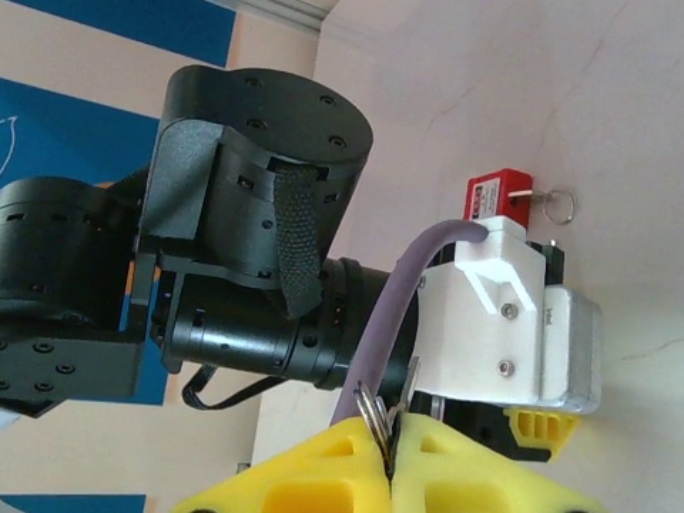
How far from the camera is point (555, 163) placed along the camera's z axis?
33.4 centimetres

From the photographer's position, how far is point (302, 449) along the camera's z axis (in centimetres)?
7.9

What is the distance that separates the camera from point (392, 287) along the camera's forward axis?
0.131 metres

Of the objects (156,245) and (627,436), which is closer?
(156,245)

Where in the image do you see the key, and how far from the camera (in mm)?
(411,384), 224 mm

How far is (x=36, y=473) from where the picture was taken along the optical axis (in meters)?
0.761

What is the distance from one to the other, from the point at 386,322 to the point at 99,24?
86.5 cm

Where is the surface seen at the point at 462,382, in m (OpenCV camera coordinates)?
(0.043, 0.045, 0.198)

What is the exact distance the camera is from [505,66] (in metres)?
0.403

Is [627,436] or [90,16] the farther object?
[90,16]

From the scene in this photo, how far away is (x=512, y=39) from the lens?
0.399 m

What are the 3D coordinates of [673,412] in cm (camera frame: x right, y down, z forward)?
(14.5, 6.9, 23.5)

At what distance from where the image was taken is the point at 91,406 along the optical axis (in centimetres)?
78.8

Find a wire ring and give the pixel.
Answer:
[559, 205]

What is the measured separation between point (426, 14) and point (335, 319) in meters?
0.416

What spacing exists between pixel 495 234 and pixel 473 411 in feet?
0.303

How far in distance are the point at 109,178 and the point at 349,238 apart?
0.402 metres

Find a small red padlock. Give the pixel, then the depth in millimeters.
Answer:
[496, 195], 349 millimeters

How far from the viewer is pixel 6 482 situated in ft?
2.459
